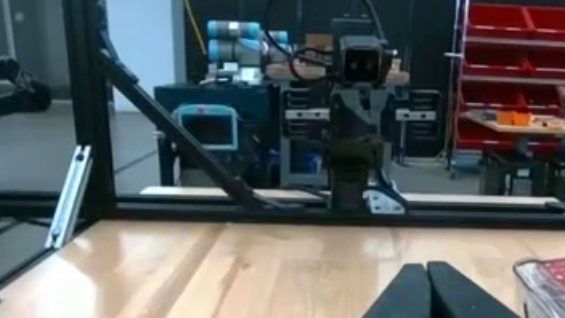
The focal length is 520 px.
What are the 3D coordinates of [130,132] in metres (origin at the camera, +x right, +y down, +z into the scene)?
(-1.254, -0.213, 4.704)

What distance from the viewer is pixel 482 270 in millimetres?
579

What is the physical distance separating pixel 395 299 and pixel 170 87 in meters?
2.852

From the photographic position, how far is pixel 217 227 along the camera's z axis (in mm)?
741

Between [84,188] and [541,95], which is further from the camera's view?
[541,95]

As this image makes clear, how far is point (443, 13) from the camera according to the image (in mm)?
4446

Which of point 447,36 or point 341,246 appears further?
point 447,36

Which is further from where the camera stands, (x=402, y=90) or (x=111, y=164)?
(x=111, y=164)

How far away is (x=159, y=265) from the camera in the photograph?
61.7 cm

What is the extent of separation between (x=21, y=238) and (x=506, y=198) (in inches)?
29.04

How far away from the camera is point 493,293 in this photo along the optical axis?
52.4 cm

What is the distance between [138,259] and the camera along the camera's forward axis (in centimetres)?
63.9

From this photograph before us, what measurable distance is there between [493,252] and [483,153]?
2.674m

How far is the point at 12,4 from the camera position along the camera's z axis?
458.5 cm

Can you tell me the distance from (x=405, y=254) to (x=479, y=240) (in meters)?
0.120

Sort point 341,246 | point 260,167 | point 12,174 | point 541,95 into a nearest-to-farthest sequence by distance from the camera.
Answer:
point 341,246 → point 260,167 → point 12,174 → point 541,95

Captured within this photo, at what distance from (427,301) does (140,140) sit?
4596 mm

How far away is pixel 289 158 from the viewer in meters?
2.996

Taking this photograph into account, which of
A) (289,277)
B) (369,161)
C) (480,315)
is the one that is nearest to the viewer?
(480,315)

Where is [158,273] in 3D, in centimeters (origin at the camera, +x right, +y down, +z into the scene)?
(-13.4, 12.8, 59.7)

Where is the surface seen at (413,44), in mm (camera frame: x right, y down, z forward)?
(1161, -1010, 4513)

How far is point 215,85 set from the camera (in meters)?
2.836

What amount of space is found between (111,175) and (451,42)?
417.9cm
